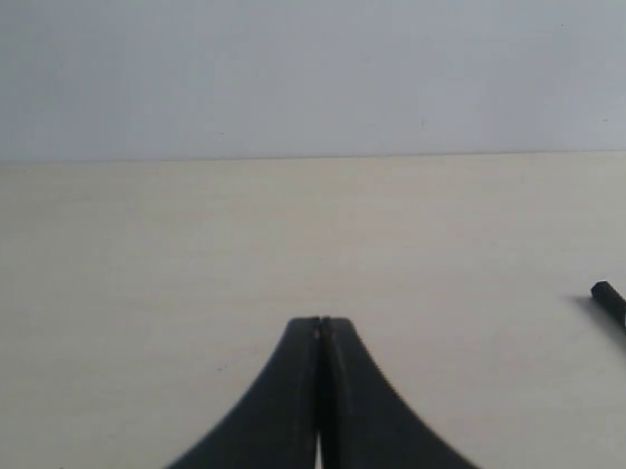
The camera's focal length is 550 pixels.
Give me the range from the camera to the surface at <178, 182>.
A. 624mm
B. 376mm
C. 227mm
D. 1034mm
A. 624mm
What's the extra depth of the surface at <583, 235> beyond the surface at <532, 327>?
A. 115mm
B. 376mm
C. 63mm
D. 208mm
A. 115mm
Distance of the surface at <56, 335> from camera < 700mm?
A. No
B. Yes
B. Yes
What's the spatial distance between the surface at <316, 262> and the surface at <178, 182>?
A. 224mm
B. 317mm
A. 224mm
